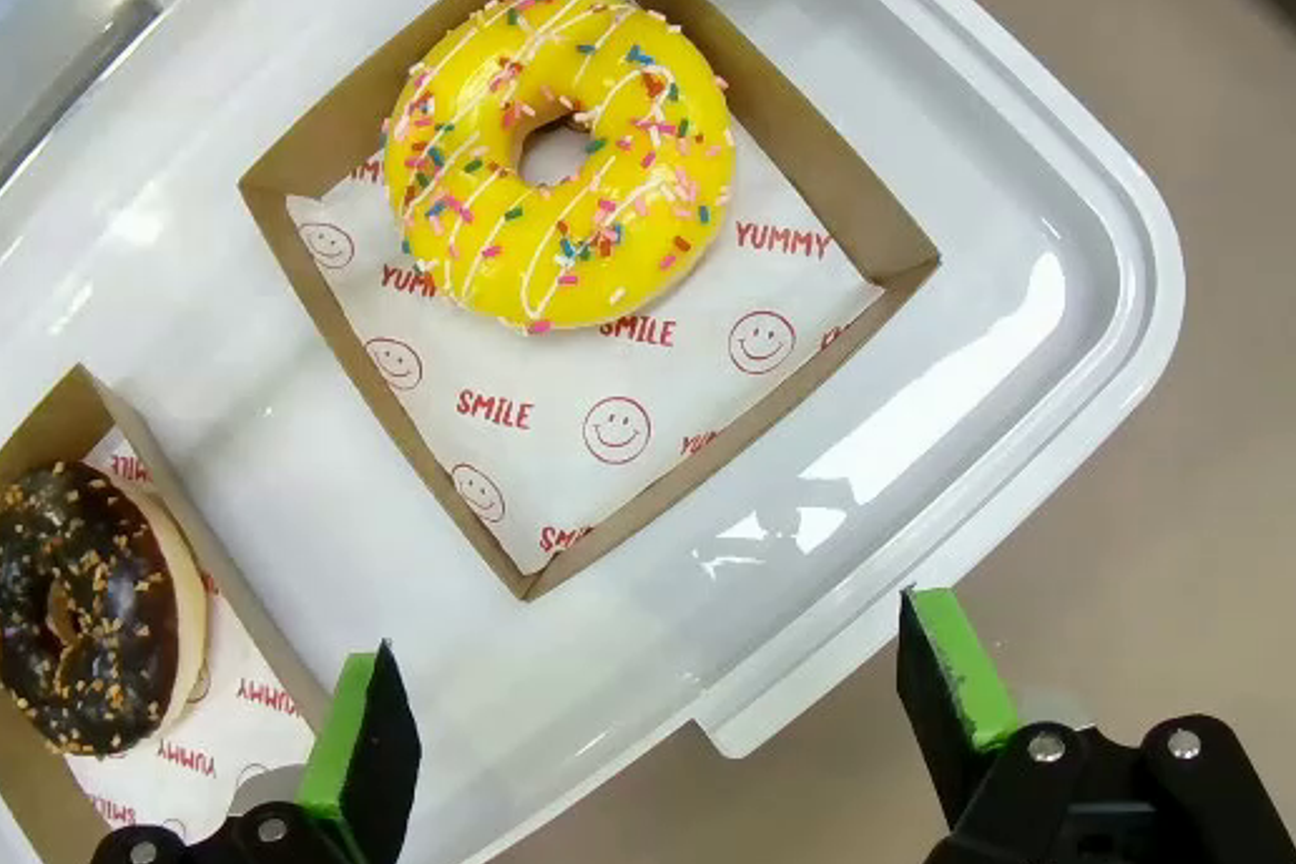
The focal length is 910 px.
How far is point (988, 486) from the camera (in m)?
0.21
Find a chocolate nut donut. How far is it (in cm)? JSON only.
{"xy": [94, 606], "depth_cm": 22.1}
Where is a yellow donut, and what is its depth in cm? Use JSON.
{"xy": [568, 254], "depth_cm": 21.7}
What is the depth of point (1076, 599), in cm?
22.2
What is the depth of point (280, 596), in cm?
25.0
